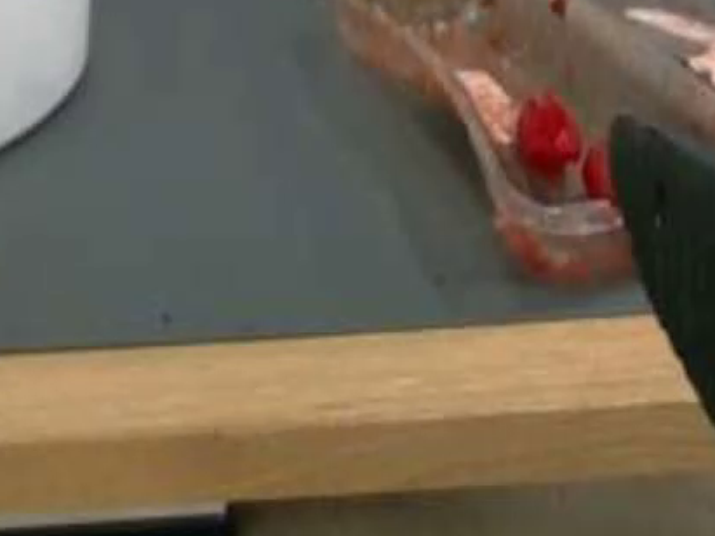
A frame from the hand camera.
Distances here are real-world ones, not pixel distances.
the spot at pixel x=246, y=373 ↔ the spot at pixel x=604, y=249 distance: 119mm.
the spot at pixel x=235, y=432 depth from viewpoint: 252mm.
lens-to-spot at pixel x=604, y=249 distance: 290mm.
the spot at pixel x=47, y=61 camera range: 347mm.
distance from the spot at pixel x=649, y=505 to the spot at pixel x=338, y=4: 1046mm.
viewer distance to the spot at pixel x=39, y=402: 252mm.
